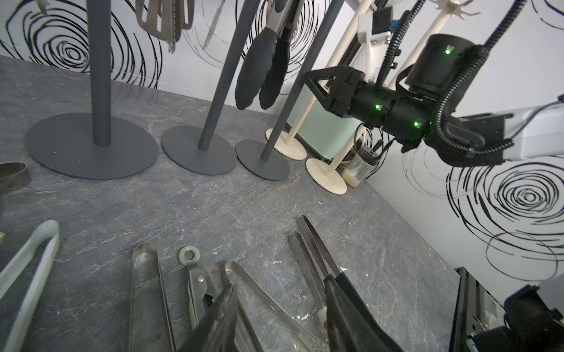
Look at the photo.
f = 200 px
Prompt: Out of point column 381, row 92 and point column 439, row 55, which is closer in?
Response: Point column 439, row 55

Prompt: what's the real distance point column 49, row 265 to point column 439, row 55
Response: 46.0 cm

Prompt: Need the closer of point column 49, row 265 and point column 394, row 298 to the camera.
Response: Point column 49, row 265

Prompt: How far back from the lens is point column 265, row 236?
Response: 31.7 cm

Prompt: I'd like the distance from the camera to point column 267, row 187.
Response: 40.7 cm

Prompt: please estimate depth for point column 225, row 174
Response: 37.4 cm

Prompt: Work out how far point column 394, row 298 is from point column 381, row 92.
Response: 33.9 cm

